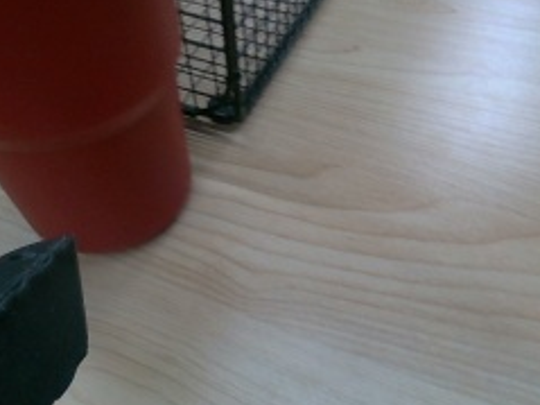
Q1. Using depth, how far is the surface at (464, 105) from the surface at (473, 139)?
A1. 2.6 cm.

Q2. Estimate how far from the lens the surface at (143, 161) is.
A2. 17.2 cm.

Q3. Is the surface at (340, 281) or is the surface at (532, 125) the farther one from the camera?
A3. The surface at (532, 125).

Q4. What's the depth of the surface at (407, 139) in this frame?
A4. 24.0 cm.

